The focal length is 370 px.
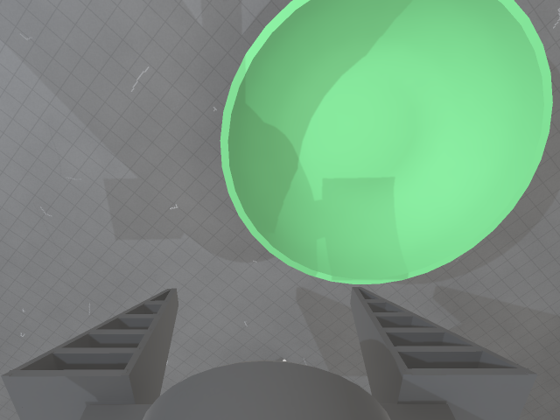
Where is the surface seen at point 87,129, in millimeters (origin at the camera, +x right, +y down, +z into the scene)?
(-92, -38, 169)

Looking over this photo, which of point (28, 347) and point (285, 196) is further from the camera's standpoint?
point (28, 347)

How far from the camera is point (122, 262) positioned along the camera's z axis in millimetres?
199

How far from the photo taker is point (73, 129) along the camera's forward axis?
16.9 cm

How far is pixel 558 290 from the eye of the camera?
222 mm

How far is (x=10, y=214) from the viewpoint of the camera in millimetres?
184

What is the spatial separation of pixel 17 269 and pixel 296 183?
16.4 cm

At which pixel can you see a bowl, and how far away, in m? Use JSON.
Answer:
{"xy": [384, 132], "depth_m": 0.175}

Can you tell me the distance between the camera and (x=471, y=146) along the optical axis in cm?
17.0

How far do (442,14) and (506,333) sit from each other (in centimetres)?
19.1

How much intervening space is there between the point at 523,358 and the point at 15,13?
1.092ft

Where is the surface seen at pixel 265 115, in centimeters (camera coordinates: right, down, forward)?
(-0.7, -4.1, 15.9)

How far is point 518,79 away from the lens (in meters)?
0.146

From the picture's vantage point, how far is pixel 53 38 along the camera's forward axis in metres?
0.153

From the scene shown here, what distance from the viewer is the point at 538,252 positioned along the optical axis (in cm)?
21.1

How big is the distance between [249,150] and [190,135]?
3.5 centimetres

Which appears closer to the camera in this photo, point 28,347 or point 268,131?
point 268,131
